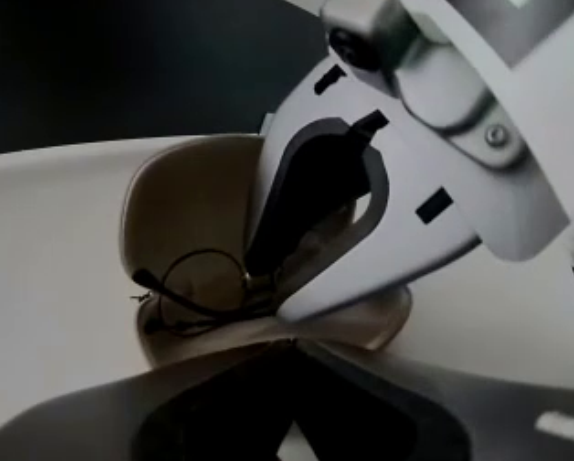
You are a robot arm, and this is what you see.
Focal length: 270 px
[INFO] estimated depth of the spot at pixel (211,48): 340 mm.
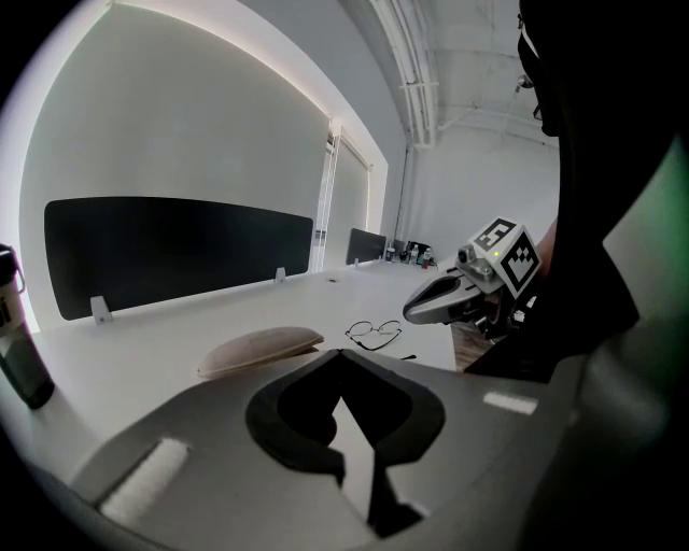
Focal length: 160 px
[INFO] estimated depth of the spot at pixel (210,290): 373 mm.
